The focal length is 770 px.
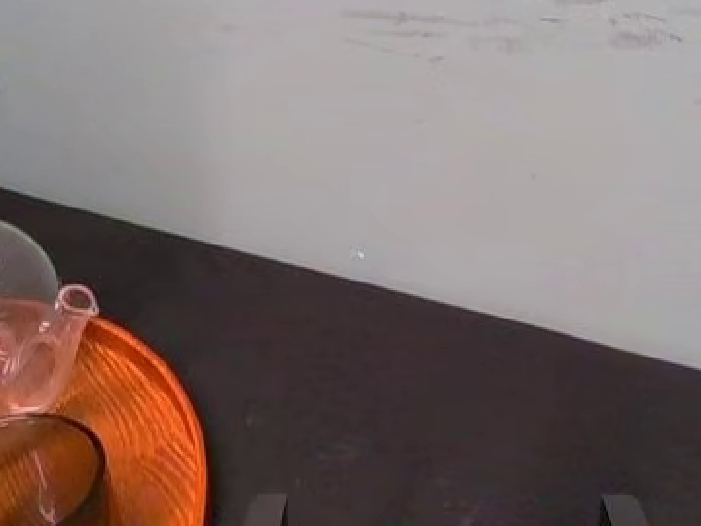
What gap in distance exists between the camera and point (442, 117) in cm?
40.7

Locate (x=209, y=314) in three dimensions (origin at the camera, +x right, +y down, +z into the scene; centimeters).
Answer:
(-8.1, 3.0, 45.3)

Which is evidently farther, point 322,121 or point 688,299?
point 322,121

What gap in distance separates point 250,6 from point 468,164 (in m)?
0.149

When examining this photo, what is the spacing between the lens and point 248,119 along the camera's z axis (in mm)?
469

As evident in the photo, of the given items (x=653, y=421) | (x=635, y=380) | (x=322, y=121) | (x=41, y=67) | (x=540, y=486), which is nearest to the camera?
(x=540, y=486)

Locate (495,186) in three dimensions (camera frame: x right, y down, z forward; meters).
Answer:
(0.078, -0.041, 0.410)

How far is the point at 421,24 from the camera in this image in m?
0.390

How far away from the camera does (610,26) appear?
346mm

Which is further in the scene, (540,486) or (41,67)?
(41,67)

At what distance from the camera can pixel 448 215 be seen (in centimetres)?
43.3

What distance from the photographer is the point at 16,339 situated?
1.077ft

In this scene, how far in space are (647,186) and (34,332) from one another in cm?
29.0

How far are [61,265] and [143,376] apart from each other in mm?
149

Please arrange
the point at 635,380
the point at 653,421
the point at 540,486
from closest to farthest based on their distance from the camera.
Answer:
the point at 540,486 < the point at 653,421 < the point at 635,380

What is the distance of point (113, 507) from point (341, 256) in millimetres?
243

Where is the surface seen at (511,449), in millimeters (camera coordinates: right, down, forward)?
(75, 87, 349)

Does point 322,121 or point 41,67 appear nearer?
point 322,121

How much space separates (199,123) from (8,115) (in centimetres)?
17.1

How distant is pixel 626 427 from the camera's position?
35.9 cm

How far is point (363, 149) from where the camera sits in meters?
0.439

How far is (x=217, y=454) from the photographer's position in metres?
0.352

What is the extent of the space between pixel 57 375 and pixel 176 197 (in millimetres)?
219
